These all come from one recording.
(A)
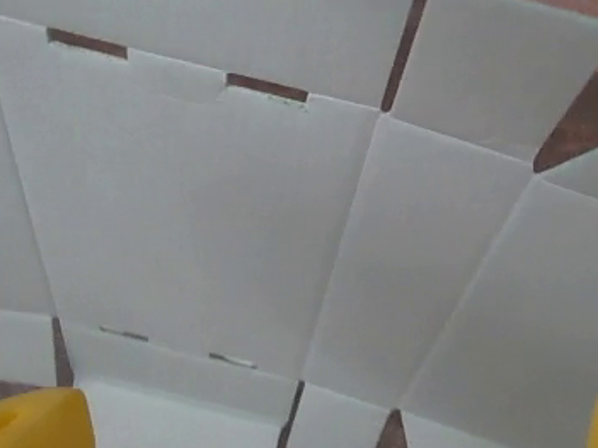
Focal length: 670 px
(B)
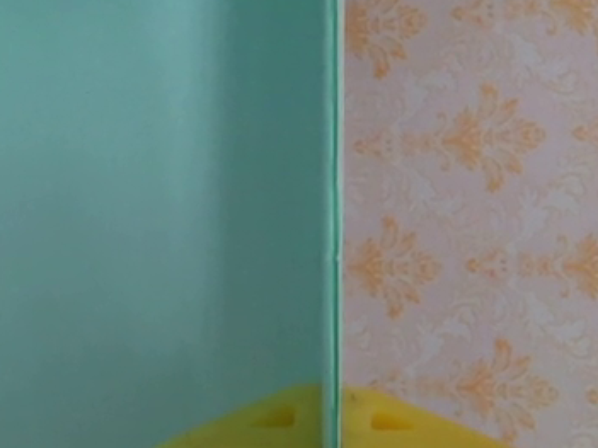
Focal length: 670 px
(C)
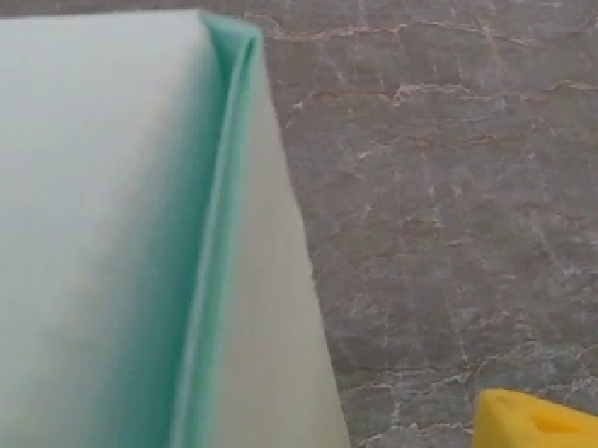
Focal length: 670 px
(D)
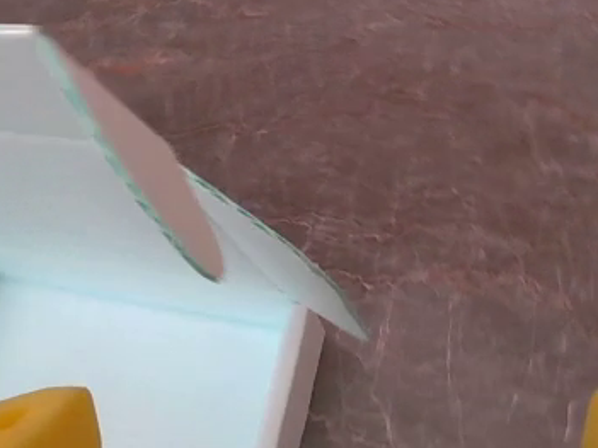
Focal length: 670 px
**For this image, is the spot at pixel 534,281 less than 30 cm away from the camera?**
Yes.

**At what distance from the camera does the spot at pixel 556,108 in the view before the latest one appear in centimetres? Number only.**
32.3

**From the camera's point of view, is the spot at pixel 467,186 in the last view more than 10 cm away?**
Yes.

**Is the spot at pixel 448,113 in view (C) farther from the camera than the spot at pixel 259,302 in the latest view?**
Yes.

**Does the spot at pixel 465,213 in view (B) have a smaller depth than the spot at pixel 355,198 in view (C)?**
No.

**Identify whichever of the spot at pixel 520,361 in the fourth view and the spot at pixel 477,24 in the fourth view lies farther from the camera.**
spot at pixel 477,24 in the fourth view

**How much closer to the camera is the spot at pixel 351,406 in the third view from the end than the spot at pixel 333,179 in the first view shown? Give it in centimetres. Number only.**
9.3

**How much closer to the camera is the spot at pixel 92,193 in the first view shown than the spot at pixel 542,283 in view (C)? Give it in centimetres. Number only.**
8.2

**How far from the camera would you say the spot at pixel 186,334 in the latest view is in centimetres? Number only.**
26.0

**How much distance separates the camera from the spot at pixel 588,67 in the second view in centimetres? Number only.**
33.9

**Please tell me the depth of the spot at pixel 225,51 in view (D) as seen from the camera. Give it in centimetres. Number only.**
31.4

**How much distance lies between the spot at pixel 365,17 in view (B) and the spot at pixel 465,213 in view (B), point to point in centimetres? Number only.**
12.8

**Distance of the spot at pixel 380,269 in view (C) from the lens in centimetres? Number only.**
28.1

